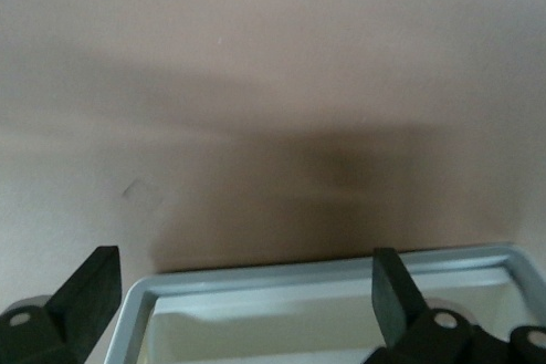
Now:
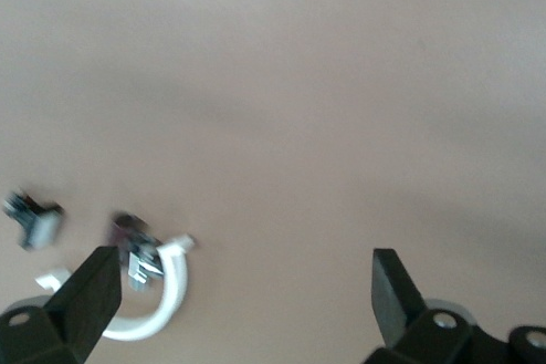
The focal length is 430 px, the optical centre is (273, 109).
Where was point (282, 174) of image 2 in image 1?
out of view
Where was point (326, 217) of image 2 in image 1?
out of view
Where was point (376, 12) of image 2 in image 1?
out of view
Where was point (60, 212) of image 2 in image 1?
out of view
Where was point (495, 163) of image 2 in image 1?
out of view
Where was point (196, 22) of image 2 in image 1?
out of view
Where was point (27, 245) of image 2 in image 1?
out of view
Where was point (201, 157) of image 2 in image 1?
out of view
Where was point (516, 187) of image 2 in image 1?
out of view
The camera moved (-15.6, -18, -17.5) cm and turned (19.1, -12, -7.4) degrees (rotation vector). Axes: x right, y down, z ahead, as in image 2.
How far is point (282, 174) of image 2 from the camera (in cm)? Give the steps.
Match in image 1: out of view, so can't triangulate
Estimated depth ≈ 42.7 cm
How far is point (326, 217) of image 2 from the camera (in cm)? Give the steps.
Match in image 1: out of view, so can't triangulate
Estimated depth ≈ 42.3 cm
